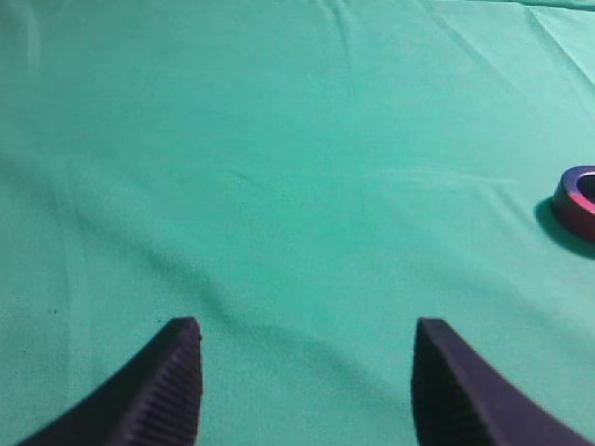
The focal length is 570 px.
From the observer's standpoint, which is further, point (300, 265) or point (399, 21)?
point (399, 21)

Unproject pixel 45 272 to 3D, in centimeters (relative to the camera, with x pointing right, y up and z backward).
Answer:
(-11.7, -2.3, -26.7)

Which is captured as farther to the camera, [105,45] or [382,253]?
[105,45]

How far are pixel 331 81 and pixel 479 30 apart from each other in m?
0.179

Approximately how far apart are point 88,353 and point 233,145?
165 millimetres

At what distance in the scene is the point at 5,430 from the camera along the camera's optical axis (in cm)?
21.0

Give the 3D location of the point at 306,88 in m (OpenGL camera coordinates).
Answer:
(0.006, 0.099, -0.419)

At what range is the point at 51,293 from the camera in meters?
0.258

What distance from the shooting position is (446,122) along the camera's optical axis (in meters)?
0.398

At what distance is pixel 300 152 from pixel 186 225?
0.313 feet

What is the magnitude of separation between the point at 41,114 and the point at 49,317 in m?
0.171

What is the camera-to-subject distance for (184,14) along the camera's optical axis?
0.501m

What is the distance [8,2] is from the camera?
49.0cm

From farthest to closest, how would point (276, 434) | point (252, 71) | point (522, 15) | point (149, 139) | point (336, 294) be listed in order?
point (522, 15) → point (252, 71) → point (149, 139) → point (336, 294) → point (276, 434)

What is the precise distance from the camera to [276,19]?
50.8 cm

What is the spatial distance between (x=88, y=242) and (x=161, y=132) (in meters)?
0.105

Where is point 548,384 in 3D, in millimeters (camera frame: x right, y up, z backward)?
(106, -68, -243)

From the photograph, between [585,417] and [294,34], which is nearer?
[585,417]

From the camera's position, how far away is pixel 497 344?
256 mm

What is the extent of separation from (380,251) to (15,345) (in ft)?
0.566

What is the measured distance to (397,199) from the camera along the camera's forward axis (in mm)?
329

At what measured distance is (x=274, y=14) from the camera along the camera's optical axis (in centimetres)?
51.6

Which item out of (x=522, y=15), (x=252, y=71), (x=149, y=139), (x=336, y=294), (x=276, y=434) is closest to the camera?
(x=276, y=434)
